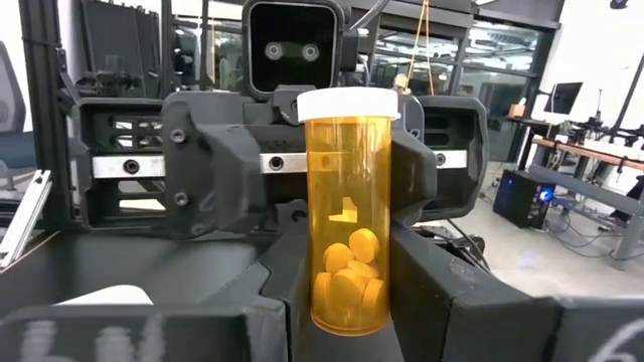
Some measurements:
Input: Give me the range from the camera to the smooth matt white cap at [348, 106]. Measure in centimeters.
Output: 8.4cm.
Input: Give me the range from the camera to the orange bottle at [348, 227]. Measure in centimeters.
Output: 8.7cm.
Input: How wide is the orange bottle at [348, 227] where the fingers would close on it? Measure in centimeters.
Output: 2.2cm.
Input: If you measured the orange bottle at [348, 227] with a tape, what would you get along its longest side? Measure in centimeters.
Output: 6.6cm.
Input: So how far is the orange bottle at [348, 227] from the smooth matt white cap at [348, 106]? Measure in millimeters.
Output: 32mm.
